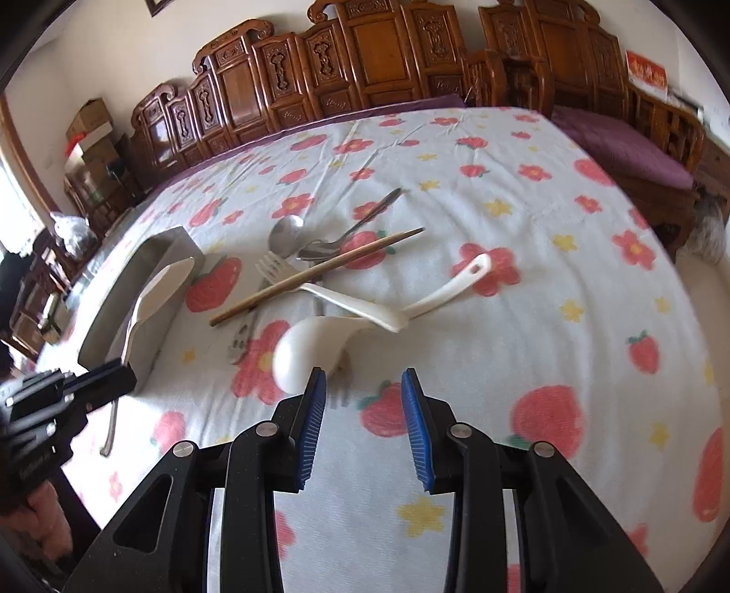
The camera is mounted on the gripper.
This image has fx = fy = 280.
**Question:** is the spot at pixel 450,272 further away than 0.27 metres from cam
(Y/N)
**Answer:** N.

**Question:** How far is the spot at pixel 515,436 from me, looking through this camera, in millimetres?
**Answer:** I'd say 127 millimetres.

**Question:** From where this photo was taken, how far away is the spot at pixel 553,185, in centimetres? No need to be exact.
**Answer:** 24 centimetres from the camera.

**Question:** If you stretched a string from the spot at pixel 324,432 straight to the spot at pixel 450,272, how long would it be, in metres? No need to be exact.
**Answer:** 0.14 metres

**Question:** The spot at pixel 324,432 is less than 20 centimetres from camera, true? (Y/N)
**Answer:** Y.

